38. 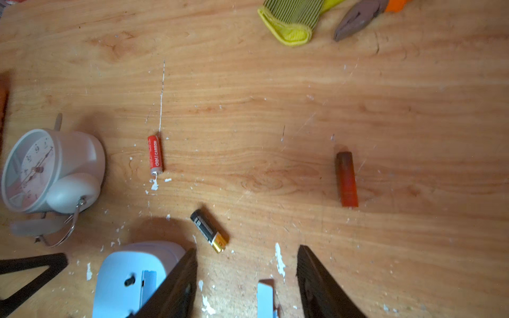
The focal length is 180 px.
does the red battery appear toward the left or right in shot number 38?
left
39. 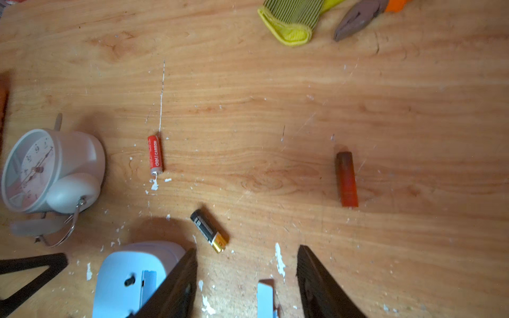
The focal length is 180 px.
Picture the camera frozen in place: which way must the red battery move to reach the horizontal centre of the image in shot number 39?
right
